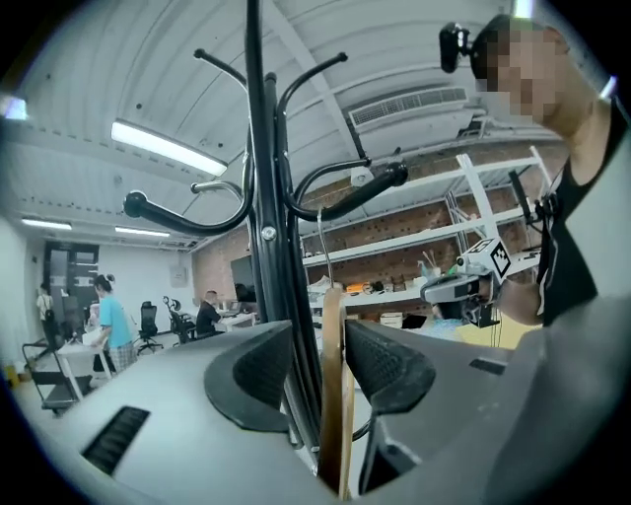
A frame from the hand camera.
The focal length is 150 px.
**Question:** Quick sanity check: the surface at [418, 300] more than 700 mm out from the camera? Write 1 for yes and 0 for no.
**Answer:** 1

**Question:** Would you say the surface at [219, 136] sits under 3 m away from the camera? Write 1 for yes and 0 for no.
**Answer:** 1

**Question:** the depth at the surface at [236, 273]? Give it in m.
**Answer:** approx. 2.263 m

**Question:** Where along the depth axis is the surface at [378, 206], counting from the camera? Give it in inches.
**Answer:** approx. 57.9 in

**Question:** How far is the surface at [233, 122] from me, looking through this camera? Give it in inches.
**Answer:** approx. 44.3 in

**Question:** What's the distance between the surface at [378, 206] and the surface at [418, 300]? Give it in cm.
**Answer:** approx. 115.4 cm

